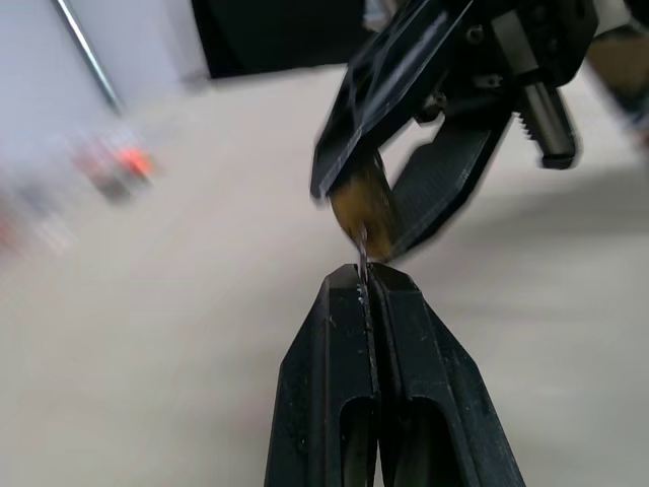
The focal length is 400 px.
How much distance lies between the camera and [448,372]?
6.3cm

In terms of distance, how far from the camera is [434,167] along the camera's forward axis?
124mm

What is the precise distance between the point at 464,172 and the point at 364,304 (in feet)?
0.207

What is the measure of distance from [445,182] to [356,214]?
0.030 meters

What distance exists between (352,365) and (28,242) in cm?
46.7

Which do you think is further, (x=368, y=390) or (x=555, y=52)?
(x=555, y=52)

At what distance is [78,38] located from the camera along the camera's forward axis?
85.0 centimetres

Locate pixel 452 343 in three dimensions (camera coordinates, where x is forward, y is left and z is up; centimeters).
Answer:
(6.8, -2.2, -1.7)

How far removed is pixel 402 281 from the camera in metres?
0.081

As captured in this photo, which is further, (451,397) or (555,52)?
(555,52)

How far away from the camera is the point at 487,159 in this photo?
0.125 metres

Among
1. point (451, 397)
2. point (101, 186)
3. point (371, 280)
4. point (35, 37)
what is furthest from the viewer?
point (35, 37)

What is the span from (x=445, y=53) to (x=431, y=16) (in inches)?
0.41

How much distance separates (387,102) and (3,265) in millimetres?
452

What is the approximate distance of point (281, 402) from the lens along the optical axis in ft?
0.198

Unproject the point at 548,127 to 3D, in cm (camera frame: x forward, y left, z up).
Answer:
(13.3, -7.5, 4.0)

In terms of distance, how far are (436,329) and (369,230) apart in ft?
0.144

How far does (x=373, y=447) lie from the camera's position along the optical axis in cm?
6.2

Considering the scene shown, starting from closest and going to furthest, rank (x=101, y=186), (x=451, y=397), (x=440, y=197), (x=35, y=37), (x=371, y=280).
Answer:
(x=451, y=397) < (x=371, y=280) < (x=440, y=197) < (x=101, y=186) < (x=35, y=37)

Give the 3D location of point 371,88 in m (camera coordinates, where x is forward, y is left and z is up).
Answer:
(0.100, -0.012, 0.039)

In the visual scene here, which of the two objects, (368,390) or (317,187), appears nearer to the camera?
(368,390)

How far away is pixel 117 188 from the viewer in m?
0.482

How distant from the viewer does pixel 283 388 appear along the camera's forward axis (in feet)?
0.204
